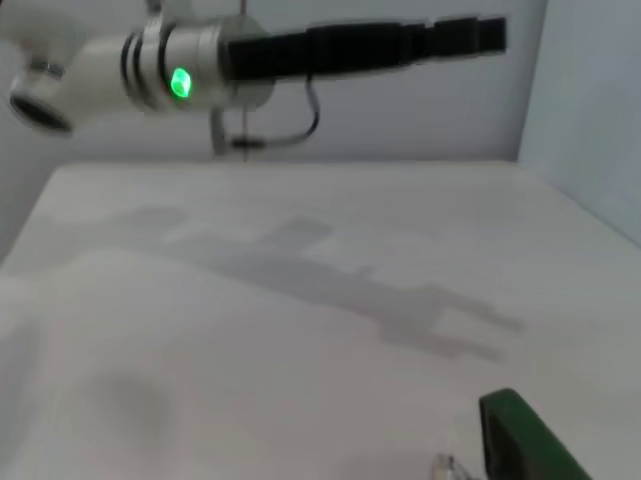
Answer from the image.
Prompt: How much distance separates the camera from the case located at <526, 440>? (Unit: meters)
Response: 0.262

Prompt: How far off is the spot at pixel <106, 220> from whoever took this picture? (Unit: meters)
Response: 0.578

Prompt: does the spot at pixel <126, 146> sit further than 0.31 meters away from the lens
Answer yes or no.
Response: yes

Prompt: Report the depth value at the spot at pixel <416, 155>. (Unit: meters)
Response: 0.794

Prompt: What's the depth of the spot at pixel <299, 416> in this frame? (Unit: meters)
Response: 0.368

Prompt: Work out which of the spot at pixel <396, 139> and the spot at pixel <211, 449> is closer to the camera.
Response: spot at pixel <211, 449>

Prompt: What's the distance between the case located at <526, 440> and the spot at pixel <396, 139>? (Unit: meters)
Response: 0.558

